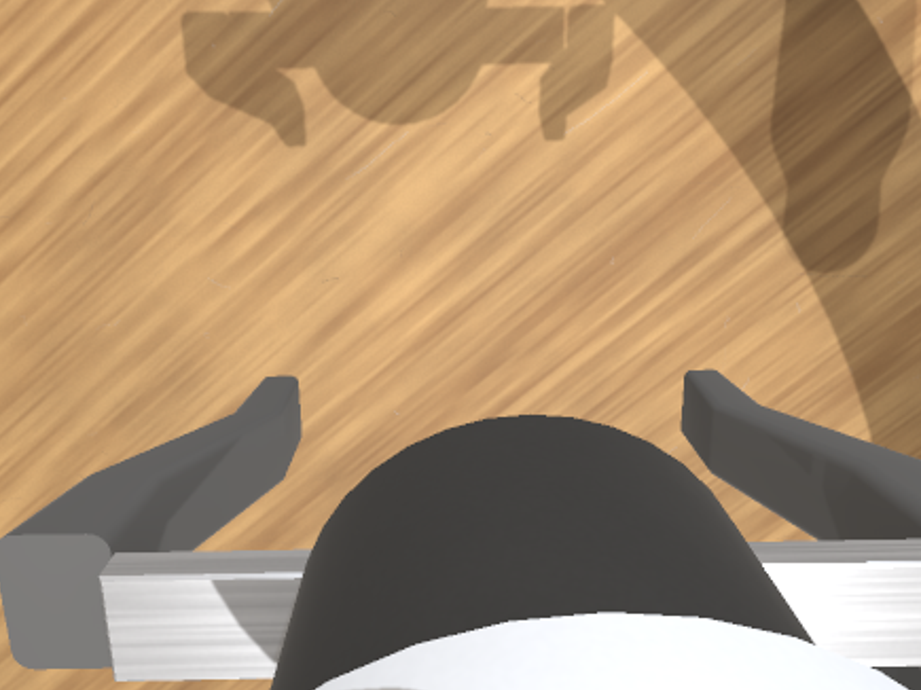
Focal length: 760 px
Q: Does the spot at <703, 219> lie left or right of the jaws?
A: I'm going with right.
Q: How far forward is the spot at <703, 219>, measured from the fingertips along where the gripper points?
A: Looks like 14.2 centimeters.
